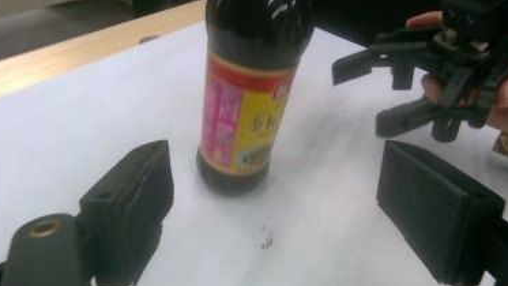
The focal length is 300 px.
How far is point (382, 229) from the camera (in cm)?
26.5
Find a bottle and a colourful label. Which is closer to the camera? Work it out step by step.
Bottle: at (259, 10), depth ~ 15.2 cm
Colourful label: at (247, 91), depth ~ 18.4 cm
Depths: 15.2 < 18.4
Closer to the camera: bottle
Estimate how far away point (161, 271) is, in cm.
20.9
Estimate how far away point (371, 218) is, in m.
0.271
